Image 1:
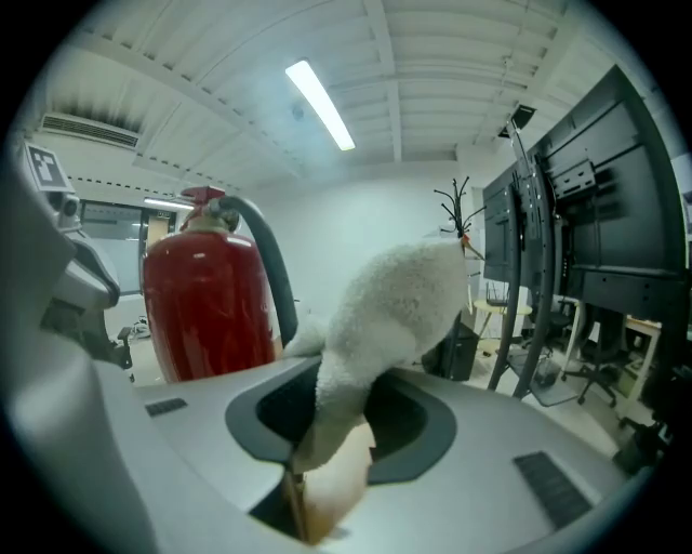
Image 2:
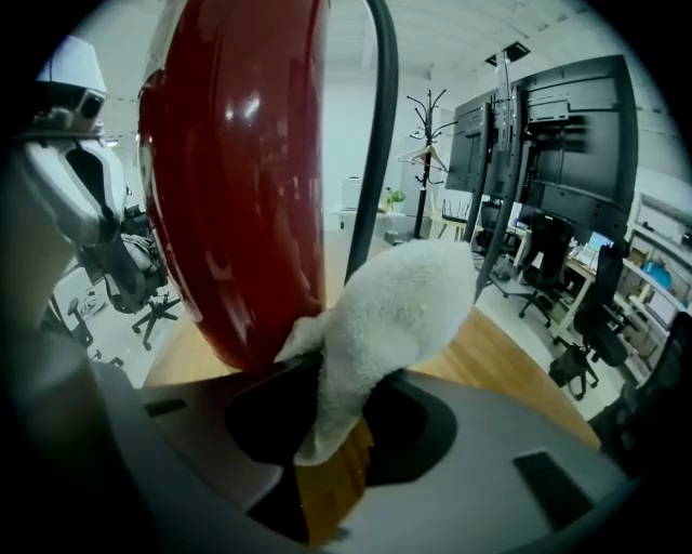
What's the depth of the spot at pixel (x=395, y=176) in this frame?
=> Approx. 161.1 cm.
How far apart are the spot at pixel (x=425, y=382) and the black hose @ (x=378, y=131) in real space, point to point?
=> Approx. 13.6 cm.
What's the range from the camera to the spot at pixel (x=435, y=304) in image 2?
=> Approx. 6.6 cm.
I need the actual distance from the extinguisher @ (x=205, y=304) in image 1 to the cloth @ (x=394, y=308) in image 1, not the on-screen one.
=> Approx. 12.8 cm.
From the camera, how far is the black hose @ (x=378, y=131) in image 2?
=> Approx. 7.7 cm.
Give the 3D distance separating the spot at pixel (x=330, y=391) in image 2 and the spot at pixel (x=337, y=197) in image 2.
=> Approx. 237.9 cm.
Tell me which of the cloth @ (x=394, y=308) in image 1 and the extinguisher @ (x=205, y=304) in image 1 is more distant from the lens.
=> The extinguisher.
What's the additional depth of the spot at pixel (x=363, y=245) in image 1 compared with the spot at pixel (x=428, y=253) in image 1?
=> Approx. 231.7 cm.
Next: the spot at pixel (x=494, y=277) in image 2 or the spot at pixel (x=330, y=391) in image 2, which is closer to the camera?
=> The spot at pixel (x=330, y=391) in image 2.
